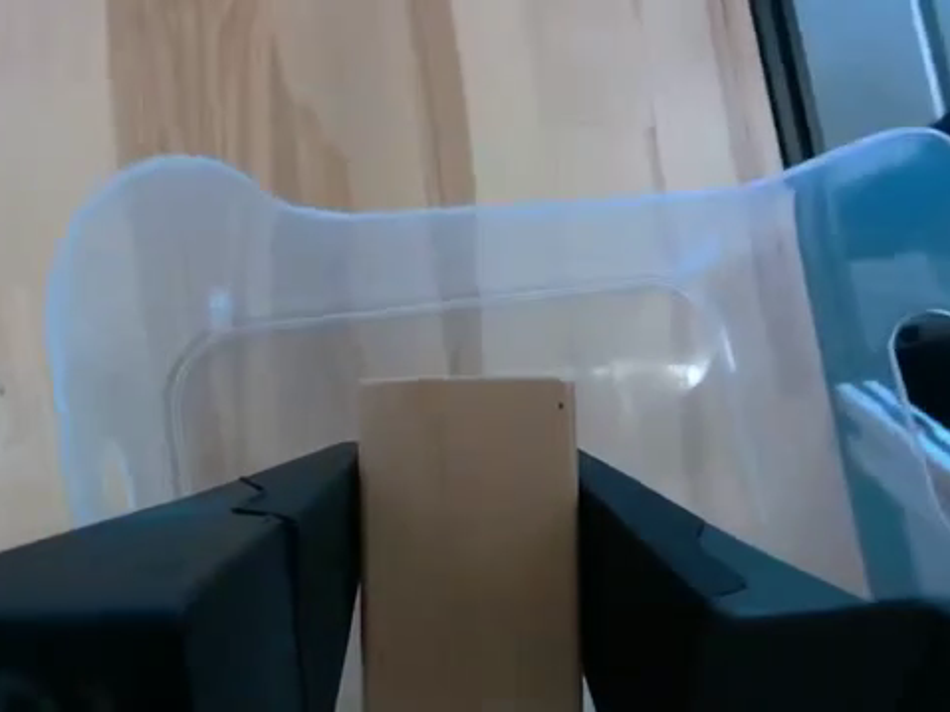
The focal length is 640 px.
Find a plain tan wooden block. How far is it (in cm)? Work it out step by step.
Location: (469, 439)
Opposite edges: (363, 547), (573, 545)
Apparent span = sqrt((573 - 363)^2 + (547 - 545)^2) = 210 px
Physical span ≈ 2.8 cm
Depth = focal length * physical span / apparent span = 640 * 2.8 / 210 = 8.5 cm
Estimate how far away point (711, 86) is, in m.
0.25
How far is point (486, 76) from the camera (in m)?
0.22
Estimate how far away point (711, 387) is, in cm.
22.0
